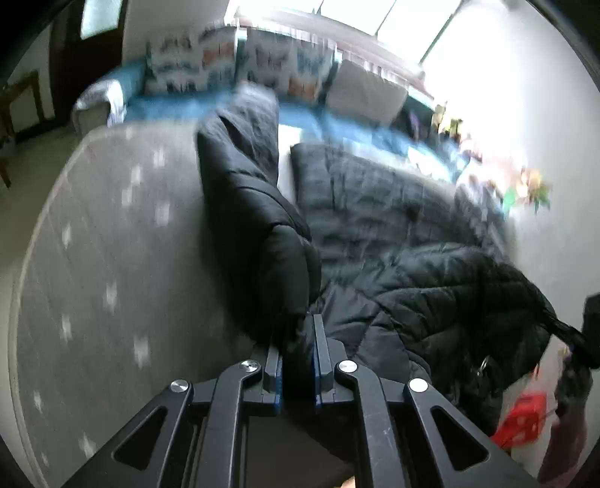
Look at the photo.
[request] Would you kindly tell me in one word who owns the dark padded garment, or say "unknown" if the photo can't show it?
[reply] Unknown
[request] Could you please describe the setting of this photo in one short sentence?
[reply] It is a bright indoor room with cushions on blue seating below a window.
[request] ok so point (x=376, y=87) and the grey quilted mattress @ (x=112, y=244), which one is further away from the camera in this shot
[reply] Point (x=376, y=87)
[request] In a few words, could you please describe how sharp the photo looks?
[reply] Somewhat blurry and soft
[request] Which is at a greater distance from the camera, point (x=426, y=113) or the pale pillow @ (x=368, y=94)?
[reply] Point (x=426, y=113)
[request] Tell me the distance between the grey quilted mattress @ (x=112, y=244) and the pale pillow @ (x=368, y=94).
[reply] About 1.975 m
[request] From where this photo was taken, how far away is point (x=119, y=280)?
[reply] About 0.216 m
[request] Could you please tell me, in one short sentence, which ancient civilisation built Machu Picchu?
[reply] Machu Picchu was built by the Inca civilisation.
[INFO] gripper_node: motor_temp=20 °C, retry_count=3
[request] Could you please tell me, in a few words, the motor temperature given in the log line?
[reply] 20 °C
